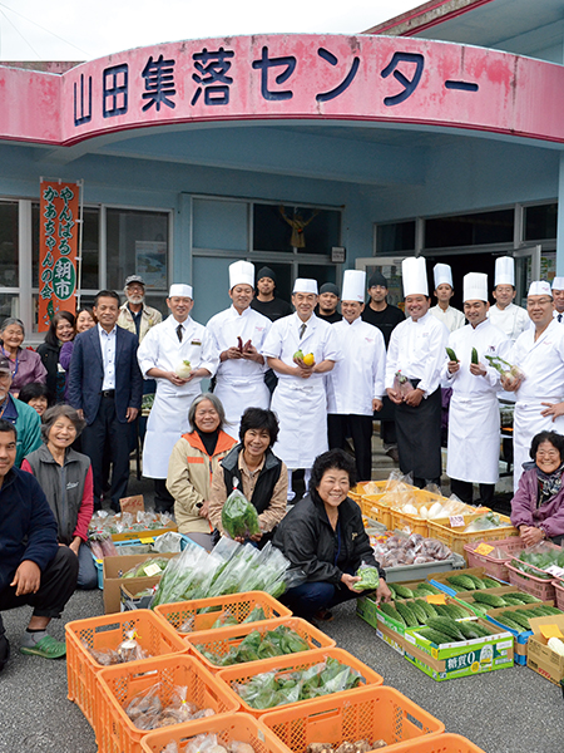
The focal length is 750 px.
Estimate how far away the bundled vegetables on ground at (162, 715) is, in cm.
252.9
